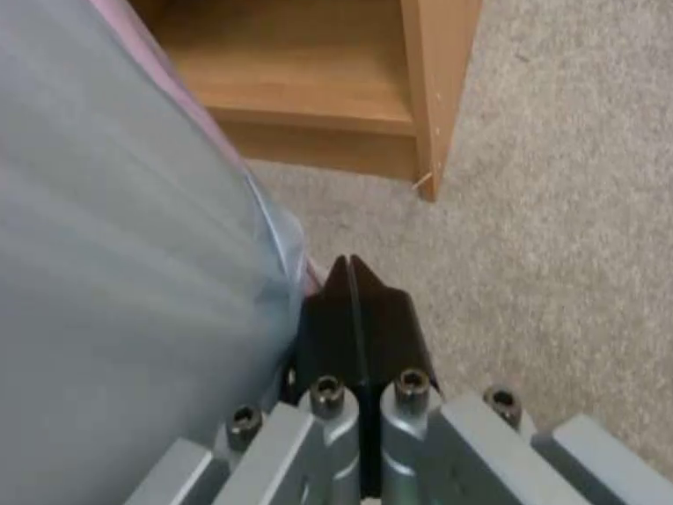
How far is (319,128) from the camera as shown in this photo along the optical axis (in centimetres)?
44.3

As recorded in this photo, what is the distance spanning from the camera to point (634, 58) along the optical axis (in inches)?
17.78

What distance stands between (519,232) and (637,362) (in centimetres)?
11.6

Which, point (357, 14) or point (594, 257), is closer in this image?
point (594, 257)

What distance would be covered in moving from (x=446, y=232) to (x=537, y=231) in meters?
0.08

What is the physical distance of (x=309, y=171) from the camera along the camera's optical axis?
0.47 meters

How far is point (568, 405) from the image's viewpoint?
1.044ft

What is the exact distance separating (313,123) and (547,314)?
0.24 meters

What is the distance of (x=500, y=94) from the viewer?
470 mm

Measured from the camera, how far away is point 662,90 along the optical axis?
42.7cm

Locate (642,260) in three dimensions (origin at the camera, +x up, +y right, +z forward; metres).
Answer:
(-0.005, 0.251, 0.360)

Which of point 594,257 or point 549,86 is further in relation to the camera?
point 549,86

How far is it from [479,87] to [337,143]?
0.17m

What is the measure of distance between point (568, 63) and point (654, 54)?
0.08 meters

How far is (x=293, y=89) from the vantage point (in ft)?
1.43

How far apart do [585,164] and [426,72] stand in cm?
18.1

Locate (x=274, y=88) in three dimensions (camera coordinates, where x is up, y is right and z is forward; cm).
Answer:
(12.9, -6.5, 44.2)

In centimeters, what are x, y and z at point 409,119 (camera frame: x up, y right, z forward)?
(8.9, 6.5, 38.3)

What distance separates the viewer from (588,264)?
0.37 m

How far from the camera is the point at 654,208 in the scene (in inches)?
14.84
